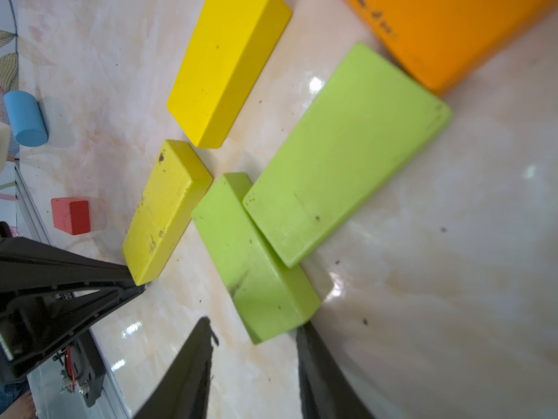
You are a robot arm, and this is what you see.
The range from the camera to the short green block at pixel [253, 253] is 3.6 inches.
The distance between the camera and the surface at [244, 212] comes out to 3.6 inches.
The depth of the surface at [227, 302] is 4.8 inches.
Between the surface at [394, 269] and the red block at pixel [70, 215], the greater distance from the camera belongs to the red block at pixel [70, 215].
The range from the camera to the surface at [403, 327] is 3.2 inches.
